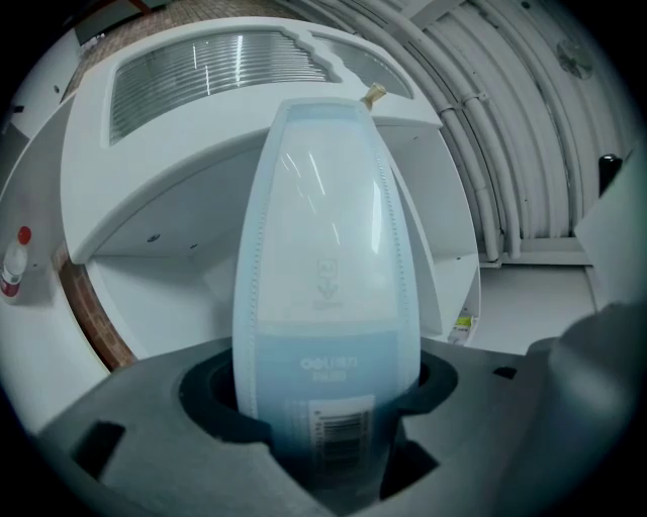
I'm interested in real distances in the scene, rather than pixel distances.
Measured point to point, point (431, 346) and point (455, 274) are 43.8 centimetres apart.
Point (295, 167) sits 7.5 centimetres from the camera.
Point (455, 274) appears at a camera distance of 35.8 centimetres.
